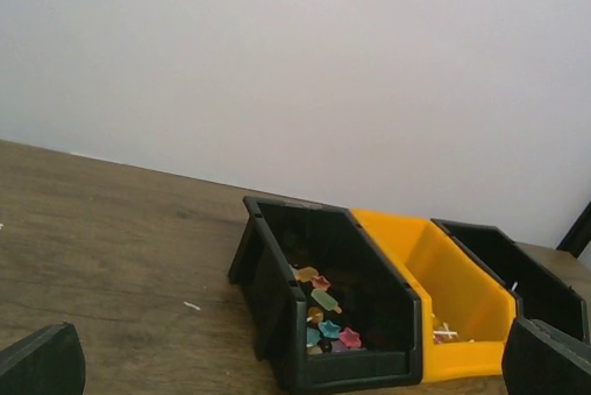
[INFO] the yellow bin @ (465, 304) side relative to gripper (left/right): right
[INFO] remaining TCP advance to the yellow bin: 302 millimeters
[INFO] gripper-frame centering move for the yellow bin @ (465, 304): 180 millimeters to the right / 239 millimeters down
